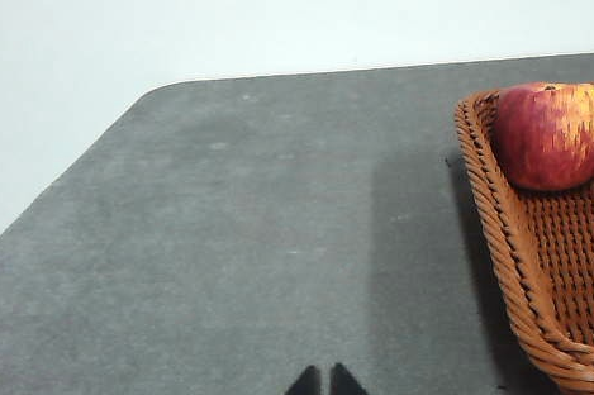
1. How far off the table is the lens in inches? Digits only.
8.2
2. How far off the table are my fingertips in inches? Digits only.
4.6
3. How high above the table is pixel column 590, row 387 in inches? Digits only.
2.2
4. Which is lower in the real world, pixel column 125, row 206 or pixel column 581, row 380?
pixel column 125, row 206
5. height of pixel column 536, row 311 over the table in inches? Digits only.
2.4
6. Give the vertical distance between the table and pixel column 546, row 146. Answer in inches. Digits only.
2.1
